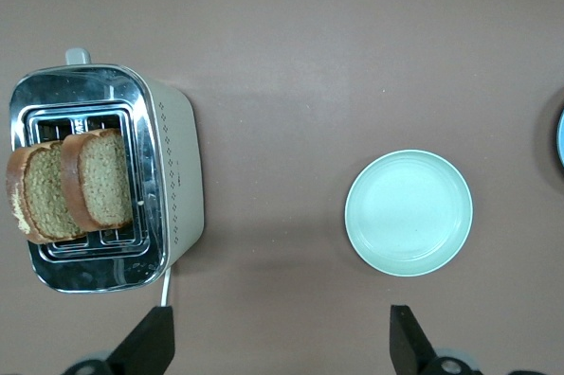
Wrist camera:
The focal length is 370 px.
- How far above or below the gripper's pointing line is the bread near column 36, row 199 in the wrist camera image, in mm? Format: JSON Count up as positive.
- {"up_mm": 21}
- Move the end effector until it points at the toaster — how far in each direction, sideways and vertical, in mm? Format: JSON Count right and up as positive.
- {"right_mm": -229, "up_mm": 124}
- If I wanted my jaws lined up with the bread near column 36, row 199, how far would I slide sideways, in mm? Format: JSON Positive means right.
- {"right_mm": -255}
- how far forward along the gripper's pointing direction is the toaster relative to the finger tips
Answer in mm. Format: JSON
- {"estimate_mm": 229}
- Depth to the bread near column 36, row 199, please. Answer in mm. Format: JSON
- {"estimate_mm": 357}
